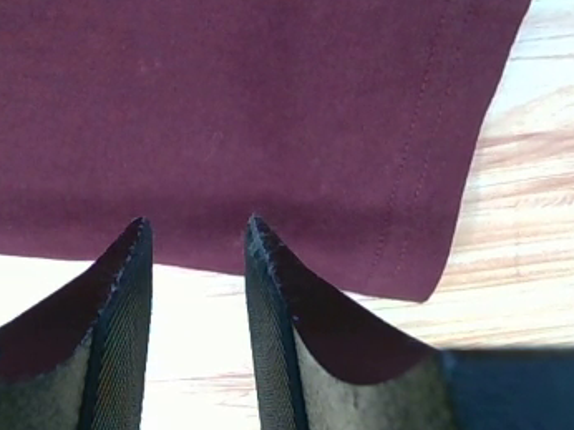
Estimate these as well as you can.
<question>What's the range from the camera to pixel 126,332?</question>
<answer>It's about 9.6 centimetres away.</answer>
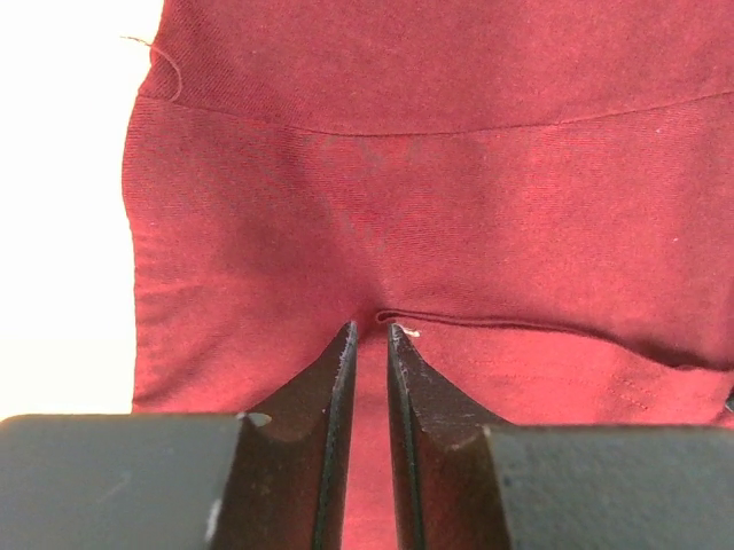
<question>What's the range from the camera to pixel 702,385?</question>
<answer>It's about 19.7 centimetres away.</answer>
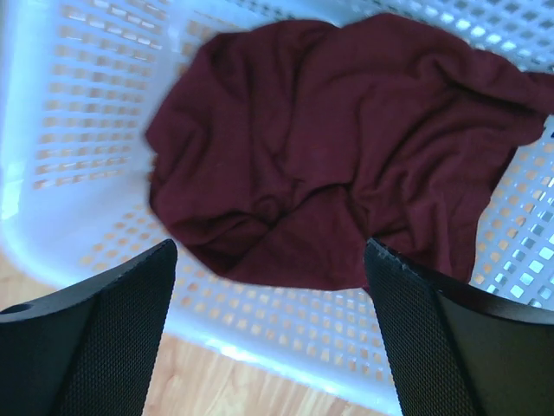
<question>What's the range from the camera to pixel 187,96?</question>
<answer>It's about 24.3 centimetres away.</answer>
